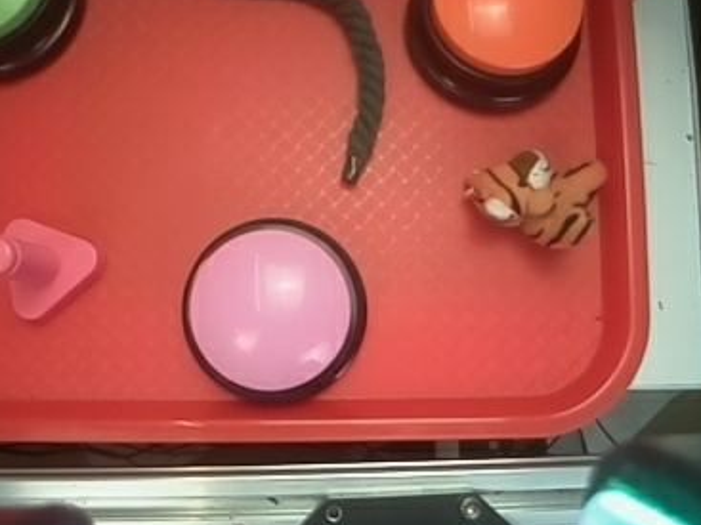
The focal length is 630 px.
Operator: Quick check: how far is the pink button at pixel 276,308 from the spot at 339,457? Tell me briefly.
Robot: Straight line: 0.079 m.
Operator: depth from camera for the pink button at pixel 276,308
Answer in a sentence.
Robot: It's about 0.266 m away.
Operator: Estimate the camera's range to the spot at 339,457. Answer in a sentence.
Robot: I'd say 0.289 m.
